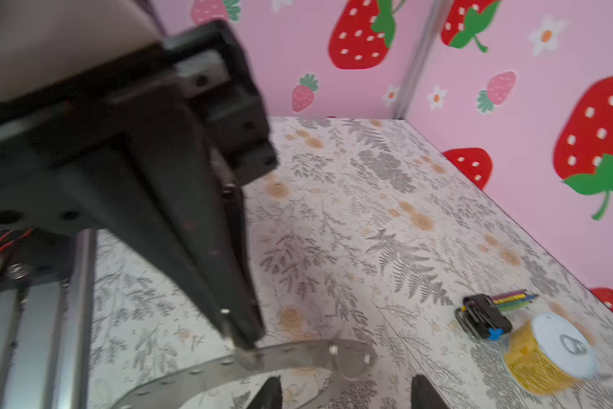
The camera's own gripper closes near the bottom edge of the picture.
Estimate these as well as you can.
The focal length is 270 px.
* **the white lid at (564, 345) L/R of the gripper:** Right.
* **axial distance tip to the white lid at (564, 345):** 164mm.
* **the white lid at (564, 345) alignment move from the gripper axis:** 253mm to the right; 159mm down.
